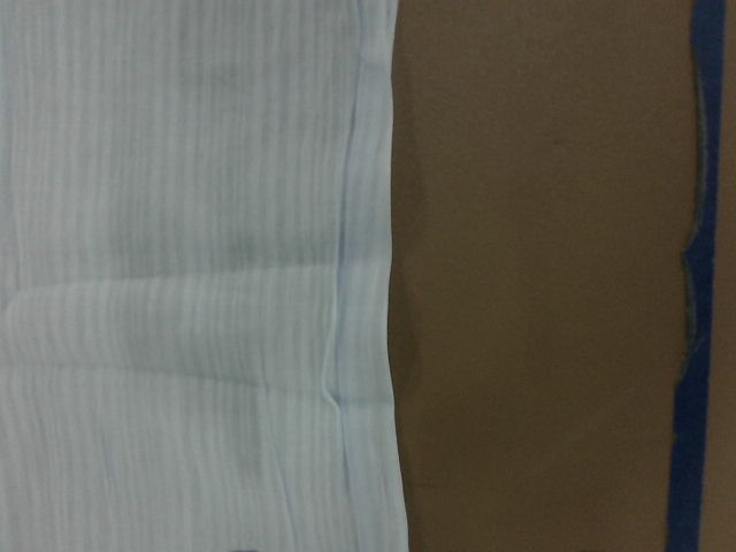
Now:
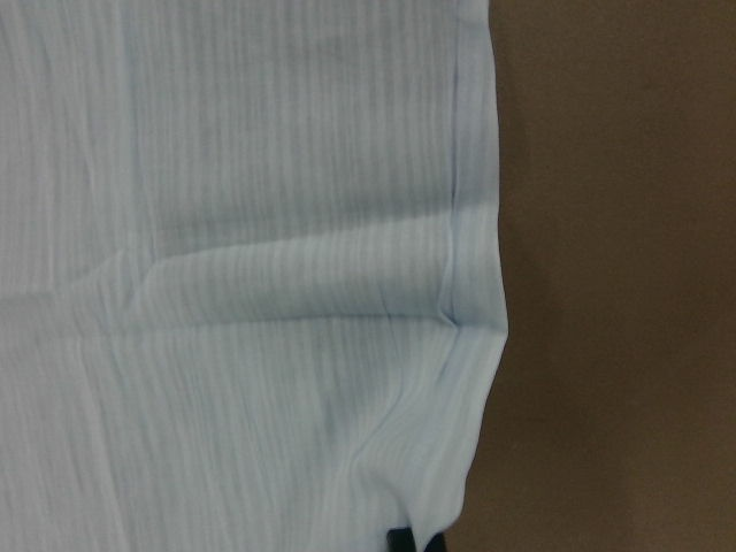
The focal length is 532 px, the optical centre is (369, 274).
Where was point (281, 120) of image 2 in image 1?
[166, 148]
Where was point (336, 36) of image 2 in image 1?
[231, 63]
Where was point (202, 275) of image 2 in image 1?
[70, 309]
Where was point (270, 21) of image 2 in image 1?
[163, 41]
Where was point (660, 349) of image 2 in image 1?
[553, 428]
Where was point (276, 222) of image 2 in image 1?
[153, 258]
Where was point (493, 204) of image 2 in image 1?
[385, 259]
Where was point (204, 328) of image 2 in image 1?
[67, 367]
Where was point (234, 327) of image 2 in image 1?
[99, 368]
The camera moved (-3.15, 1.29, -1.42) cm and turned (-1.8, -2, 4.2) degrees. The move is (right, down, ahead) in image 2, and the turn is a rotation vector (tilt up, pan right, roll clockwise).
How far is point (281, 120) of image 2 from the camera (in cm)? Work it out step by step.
In image 1: (166, 148)
Lens distortion: small
With the camera's turn undone = (166, 148) rotated by (1.8, 2, -4.2) degrees = (176, 146)
Shift in x = 176 − 281 = -105 px
Pixels from centre = 176 − 369 = -193 px
Depth = (focal length × move right − pixels from centre × move ahead) ÷ shift = (532 × (-3.15) − (-193) × (-1.42)) ÷ (-105) = (-1675.8 − 274.06) ÷ (-105) = -1949.86 ÷ (-105) = 18.6 cm
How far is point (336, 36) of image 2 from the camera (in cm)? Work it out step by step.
In image 1: (231, 63)
Lens distortion: small
With the camera's turn undone = (231, 63) rotated by (1.8, 2, -4.2) degrees = (233, 56)
Shift in x = 233 − 336 = -103 px
Pixels from centre = 233 − 369 = -136 px
Depth = (focal length × move right − pixels from centre × move ahead) ÷ shift = (532 × (-3.15) − (-136) × (-1.42)) ÷ (-103) = (-1675.8 − 193.12) ÷ (-103) = -1868.92 ÷ (-103) = 18.1 cm
